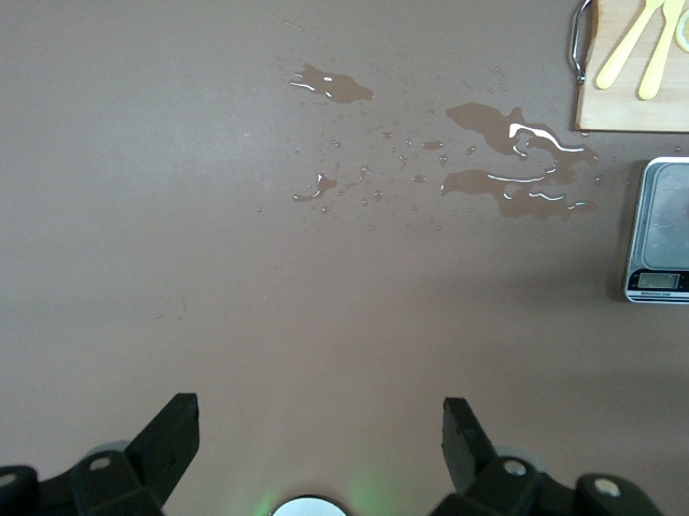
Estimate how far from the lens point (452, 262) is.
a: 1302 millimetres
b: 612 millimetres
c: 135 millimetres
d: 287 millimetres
b

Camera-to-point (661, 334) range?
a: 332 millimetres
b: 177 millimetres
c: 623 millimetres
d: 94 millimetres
c

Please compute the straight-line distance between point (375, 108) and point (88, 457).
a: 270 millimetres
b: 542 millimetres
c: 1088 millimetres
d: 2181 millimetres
b

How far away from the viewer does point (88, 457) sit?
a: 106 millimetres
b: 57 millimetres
a

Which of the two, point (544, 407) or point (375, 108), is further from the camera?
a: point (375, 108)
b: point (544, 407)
b

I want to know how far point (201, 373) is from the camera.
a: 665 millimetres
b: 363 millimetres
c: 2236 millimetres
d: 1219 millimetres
a

